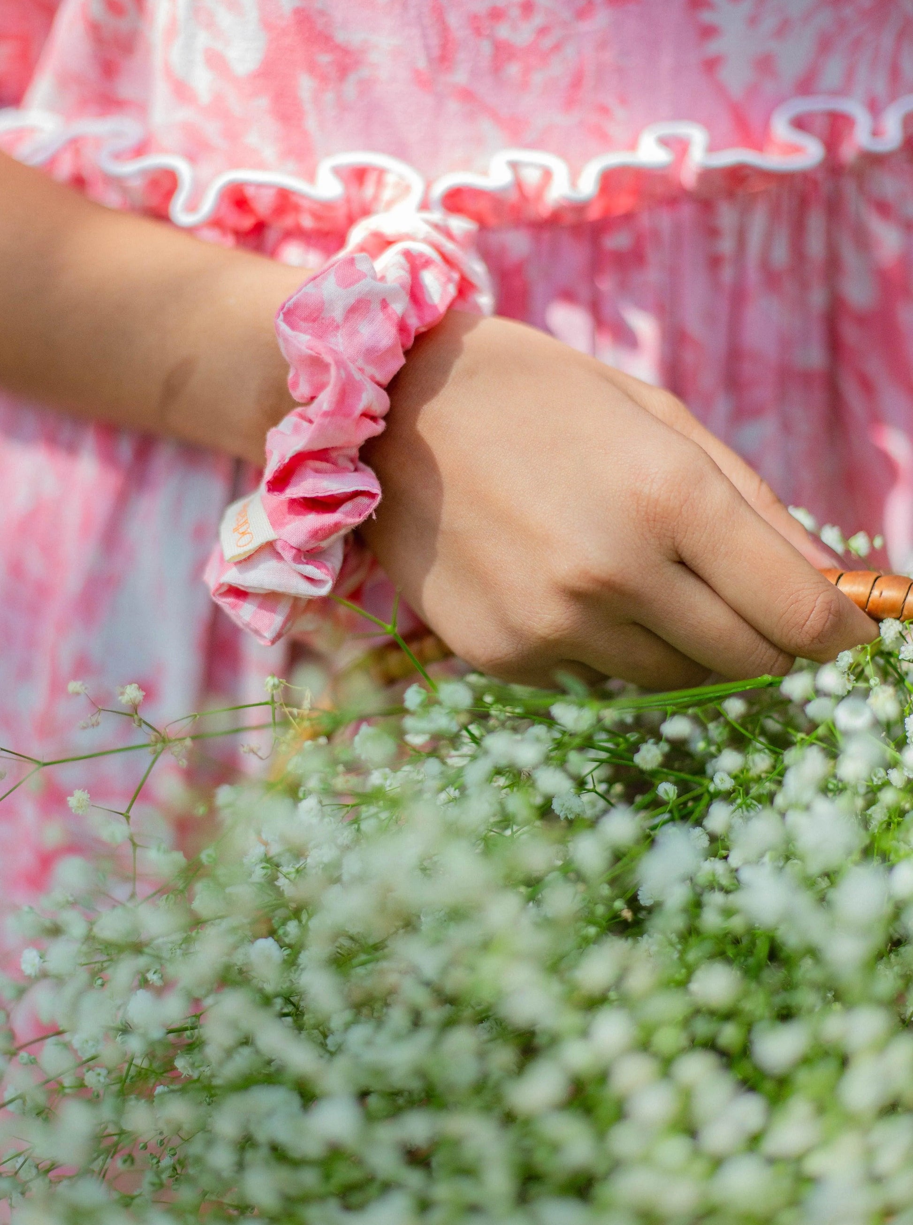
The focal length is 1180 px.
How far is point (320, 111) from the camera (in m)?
0.34
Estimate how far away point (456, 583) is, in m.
0.30
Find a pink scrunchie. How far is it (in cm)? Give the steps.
Pixel: (337, 409)
Endpoints: (241, 626), (425, 215)
Span in pixels = √((425 − 241)² + (626 − 215)²) = 450 px
True span ≈ 11.0 cm
Depth = focal length × true span ÷ span in pixels = 1180 × 11.0 ÷ 450 = 28.8 cm
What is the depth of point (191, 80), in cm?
34.4
